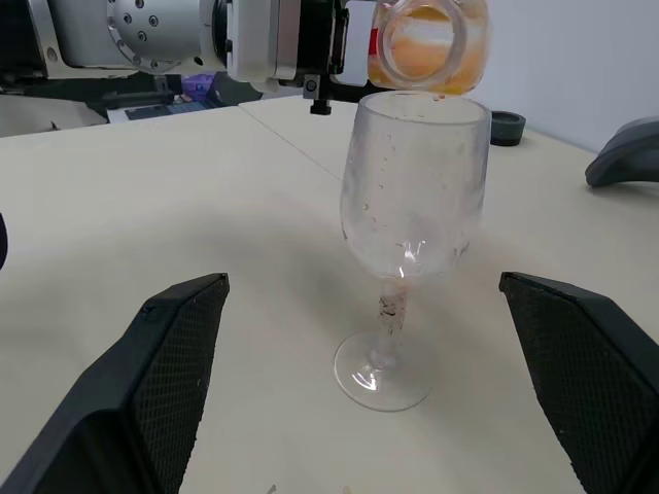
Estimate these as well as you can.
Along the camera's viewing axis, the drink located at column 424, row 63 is 19 cm out.
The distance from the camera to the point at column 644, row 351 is 6 cm.
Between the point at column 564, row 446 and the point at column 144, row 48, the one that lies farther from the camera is the point at column 144, row 48.
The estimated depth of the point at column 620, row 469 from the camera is 6 cm.
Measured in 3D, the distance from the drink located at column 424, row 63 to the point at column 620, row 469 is 18 cm.
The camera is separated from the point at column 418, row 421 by 24 cm.
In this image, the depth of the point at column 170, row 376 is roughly 7 cm.
